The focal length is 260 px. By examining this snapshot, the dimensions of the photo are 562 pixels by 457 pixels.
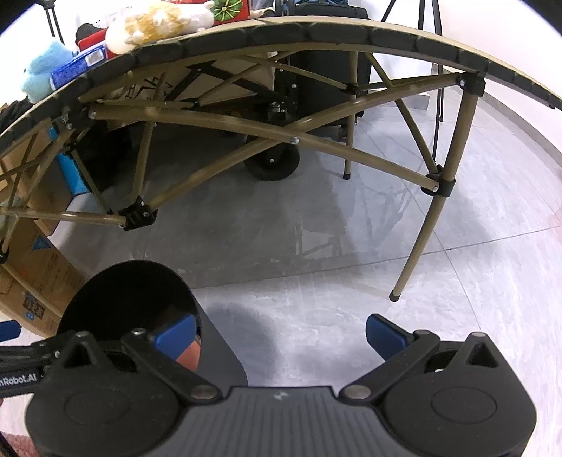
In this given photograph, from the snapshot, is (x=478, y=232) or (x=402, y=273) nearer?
(x=402, y=273)

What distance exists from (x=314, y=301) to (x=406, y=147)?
0.772 meters

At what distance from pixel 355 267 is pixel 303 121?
1.403ft

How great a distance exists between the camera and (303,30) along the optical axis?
0.314 feet

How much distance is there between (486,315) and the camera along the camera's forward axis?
1.577 ft

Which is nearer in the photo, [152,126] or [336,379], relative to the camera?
[152,126]

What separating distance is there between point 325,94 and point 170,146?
72.9 centimetres

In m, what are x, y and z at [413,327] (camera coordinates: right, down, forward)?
(0.279, 0.159, 0.493)

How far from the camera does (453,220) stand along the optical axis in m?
0.664

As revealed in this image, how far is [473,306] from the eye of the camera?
0.500 meters

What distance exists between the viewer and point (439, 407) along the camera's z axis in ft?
0.144

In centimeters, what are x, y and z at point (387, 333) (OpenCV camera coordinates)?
(4.6, 3.5, 10.5)

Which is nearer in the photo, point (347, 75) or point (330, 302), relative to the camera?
point (330, 302)

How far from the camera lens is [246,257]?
0.634 metres

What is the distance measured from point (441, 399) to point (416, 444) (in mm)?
16

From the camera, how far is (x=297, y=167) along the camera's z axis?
0.764 m

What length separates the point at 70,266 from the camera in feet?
1.840

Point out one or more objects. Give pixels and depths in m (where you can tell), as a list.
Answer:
- table [316, 35]: 0.098 m
- bin rest plush toys [158, 21]
